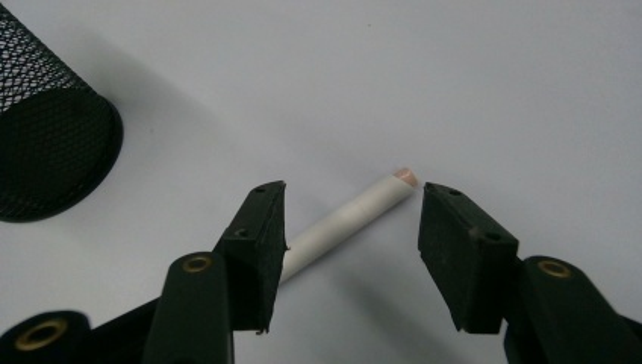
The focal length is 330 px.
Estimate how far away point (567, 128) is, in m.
0.162
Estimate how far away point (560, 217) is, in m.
0.145
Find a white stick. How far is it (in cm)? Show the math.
Pixel: (349, 220)
Opposite edges: (335, 209), (352, 234)
Span in pixels = √((352 − 335)² + (234 − 209)²) = 30 px
True span ≈ 1.3 cm
Depth = focal length × true span ÷ span in pixels = 330 × 1.3 ÷ 30 = 14.3 cm
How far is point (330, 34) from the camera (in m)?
0.203
